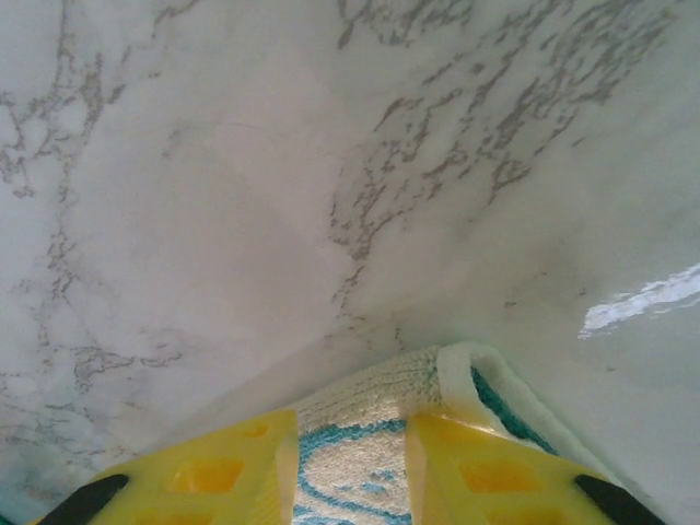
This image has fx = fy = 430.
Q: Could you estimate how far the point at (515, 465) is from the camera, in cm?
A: about 7 centimeters
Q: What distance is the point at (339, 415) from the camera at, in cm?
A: about 10 centimeters
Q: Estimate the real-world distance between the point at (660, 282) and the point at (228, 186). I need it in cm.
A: about 8 centimeters
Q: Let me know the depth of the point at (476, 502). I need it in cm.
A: about 6 centimeters
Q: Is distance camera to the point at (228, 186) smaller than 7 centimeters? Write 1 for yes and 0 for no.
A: 0
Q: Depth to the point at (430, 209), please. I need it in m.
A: about 0.07 meters
